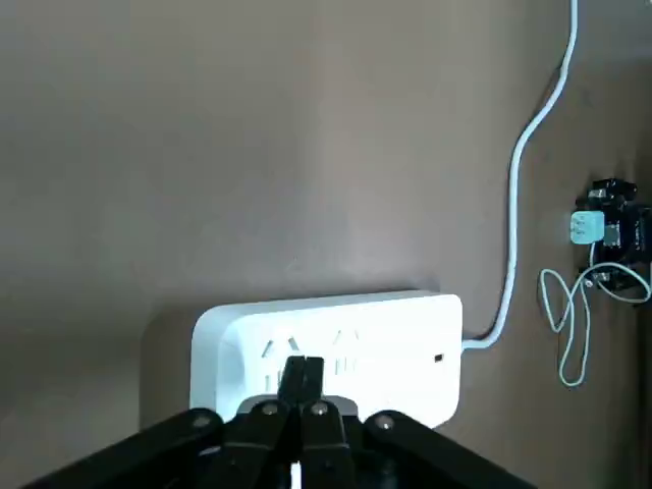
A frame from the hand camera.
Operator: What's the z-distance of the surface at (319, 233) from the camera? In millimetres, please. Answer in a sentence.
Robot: The camera sees the surface at (319, 233) at a depth of 223 mm.
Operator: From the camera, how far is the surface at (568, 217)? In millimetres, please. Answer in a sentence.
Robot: The camera is separated from the surface at (568, 217) by 502 mm.
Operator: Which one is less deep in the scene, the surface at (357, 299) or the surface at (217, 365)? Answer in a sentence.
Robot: Comparing the surface at (357, 299) and the surface at (217, 365), the smaller distance from the camera belongs to the surface at (217, 365).
